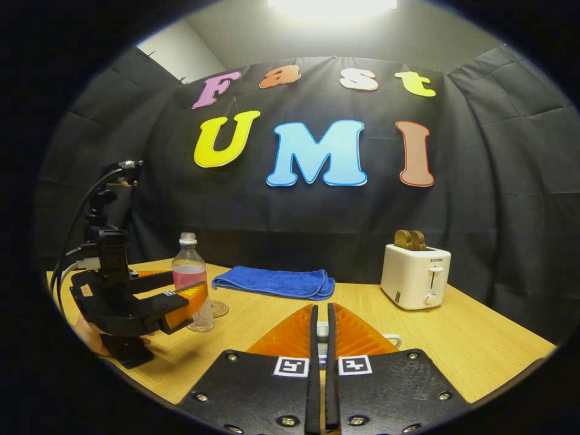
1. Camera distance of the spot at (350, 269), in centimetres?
Depth: 60.7 cm.
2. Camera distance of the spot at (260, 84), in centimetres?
Depth: 78.4 cm.
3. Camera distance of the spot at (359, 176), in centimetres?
Depth: 61.5 cm.
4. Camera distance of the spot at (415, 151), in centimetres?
Depth: 58.5 cm.
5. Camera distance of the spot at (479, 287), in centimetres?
Depth: 39.5 cm.
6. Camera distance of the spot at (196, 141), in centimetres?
Depth: 75.9 cm.
